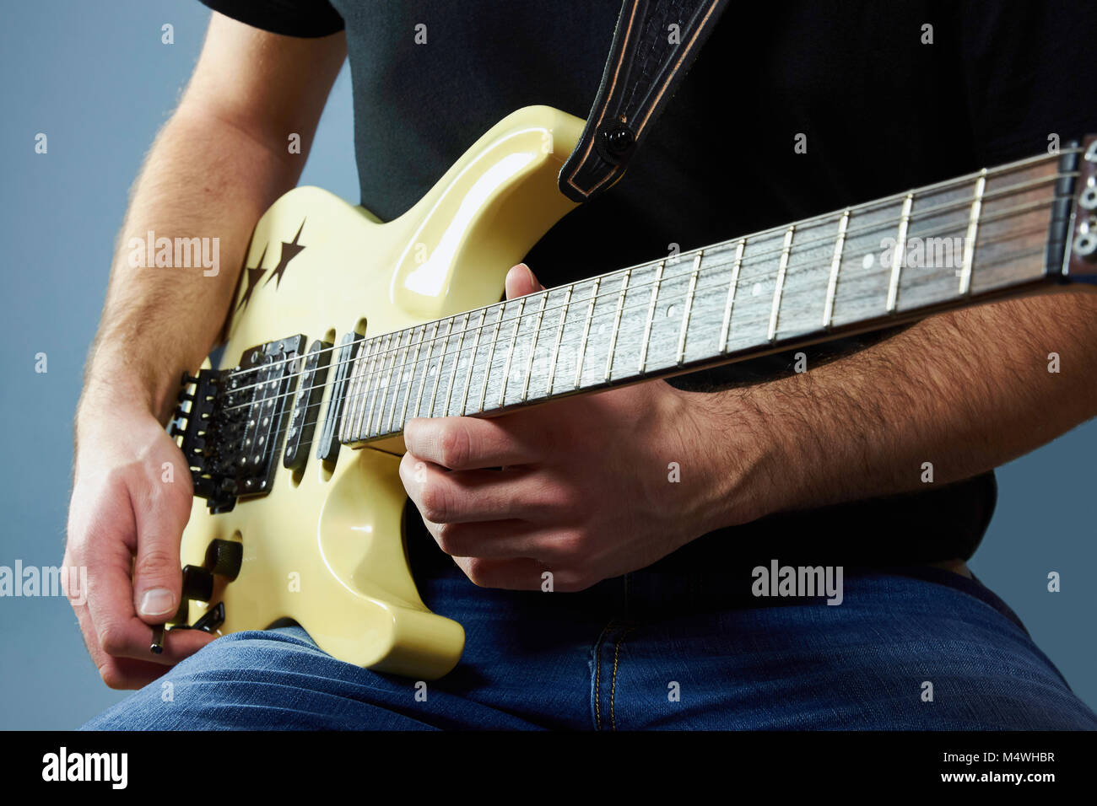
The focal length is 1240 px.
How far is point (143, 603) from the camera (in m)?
1.097
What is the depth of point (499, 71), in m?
1.112
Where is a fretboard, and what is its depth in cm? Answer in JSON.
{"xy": [719, 303], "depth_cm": 75.8}
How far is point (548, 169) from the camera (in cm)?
98.8
